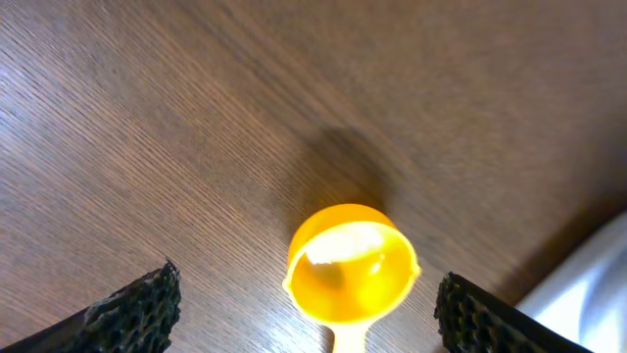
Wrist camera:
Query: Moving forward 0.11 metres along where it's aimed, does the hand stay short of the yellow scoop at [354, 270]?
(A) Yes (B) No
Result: (B)
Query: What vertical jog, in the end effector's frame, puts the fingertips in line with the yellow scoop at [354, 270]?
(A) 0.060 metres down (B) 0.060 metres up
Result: (A)
